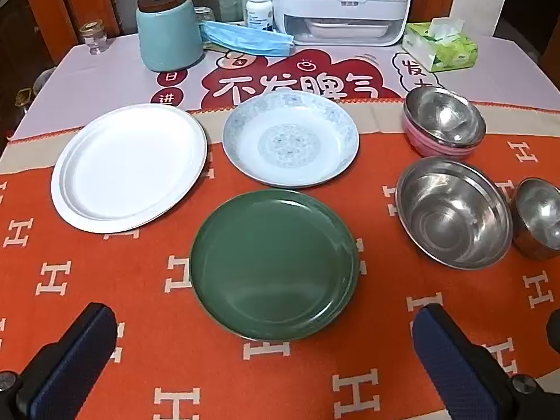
The green plate at (274, 262) is approximately 0.18 metres in width.
As the crow flies, the big white plate at (136, 160) to the green plate at (274, 262) is 0.24 metres.
Seen from the camera, of the big white plate at (136, 160) and the green plate at (274, 262) the further one is the big white plate.
